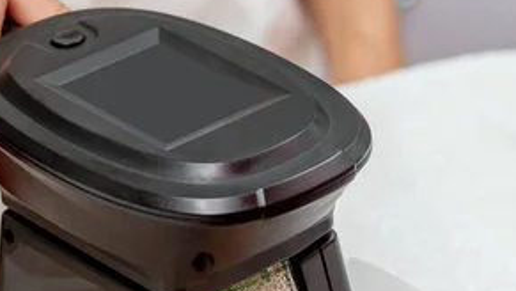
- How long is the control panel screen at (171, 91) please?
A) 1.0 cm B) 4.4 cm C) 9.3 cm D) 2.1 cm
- C) 9.3 cm
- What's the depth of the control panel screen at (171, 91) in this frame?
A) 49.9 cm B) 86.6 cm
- B) 86.6 cm
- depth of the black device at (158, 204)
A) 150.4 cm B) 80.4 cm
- B) 80.4 cm
